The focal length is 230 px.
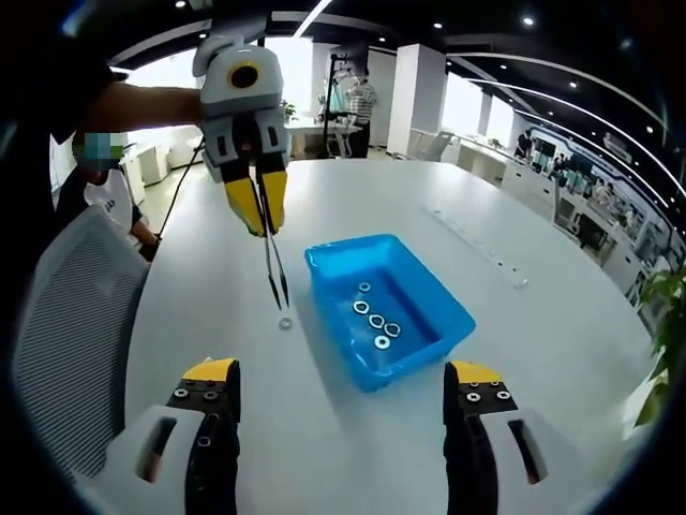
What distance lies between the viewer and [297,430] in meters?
0.147

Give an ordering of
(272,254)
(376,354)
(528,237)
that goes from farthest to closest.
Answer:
(528,237) > (272,254) > (376,354)

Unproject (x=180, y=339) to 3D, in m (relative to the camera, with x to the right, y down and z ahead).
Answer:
(-0.186, 0.087, 0.196)

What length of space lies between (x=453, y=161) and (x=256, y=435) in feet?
11.154

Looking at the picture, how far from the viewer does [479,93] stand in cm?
355.2

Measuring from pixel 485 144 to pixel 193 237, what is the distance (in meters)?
5.485

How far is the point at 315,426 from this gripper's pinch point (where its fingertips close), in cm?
8.5

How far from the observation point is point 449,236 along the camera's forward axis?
0.411m

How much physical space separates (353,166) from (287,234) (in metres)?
0.476

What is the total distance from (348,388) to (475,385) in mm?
118

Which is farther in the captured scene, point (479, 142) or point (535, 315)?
point (479, 142)

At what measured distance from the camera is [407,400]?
175 mm

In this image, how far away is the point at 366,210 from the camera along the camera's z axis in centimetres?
46.3

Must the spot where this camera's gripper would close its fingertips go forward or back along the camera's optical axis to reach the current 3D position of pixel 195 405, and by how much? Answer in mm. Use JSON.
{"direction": "back", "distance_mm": 45}

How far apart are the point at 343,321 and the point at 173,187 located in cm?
376.8

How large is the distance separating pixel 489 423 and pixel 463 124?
5680 millimetres

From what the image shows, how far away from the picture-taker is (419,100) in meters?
3.174

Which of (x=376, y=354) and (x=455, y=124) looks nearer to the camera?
(x=376, y=354)

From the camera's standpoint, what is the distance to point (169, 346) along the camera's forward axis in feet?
0.609

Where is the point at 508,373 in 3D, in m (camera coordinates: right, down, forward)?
(0.190, 0.129, 0.188)

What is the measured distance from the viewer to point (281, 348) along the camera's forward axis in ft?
0.692

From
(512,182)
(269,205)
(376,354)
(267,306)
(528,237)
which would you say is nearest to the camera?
(269,205)

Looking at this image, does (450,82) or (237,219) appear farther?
(450,82)

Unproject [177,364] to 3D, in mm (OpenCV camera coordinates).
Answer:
(-176, 107, 172)

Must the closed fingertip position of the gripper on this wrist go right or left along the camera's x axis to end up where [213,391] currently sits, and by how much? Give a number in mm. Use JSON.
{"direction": "left", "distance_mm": 78}

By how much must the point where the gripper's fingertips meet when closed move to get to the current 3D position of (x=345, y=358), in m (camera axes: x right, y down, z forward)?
(-0.003, 0.030, 0.076)

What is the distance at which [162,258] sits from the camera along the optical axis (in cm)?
29.7
